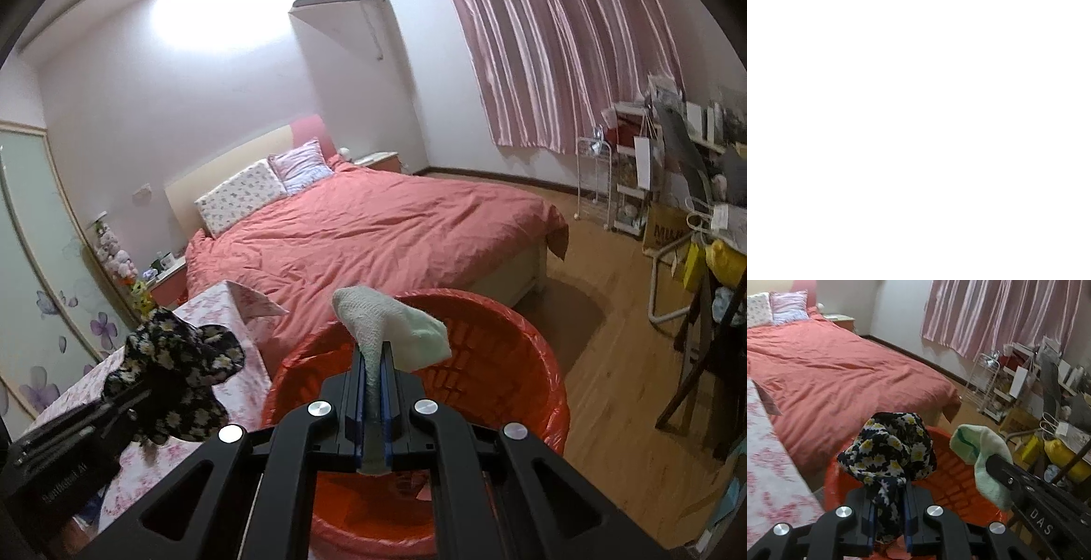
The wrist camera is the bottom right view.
lens-to-red quilt seen at (825, 367) distance: 101 cm.
lens-to-red basket seen at (960, 476) distance: 39 cm.
lens-to-sock seen at (983, 459) distance: 19 cm.
lens-to-point at (992, 338) distance: 200 cm.
lens-to-point at (977, 482) distance: 18 cm.
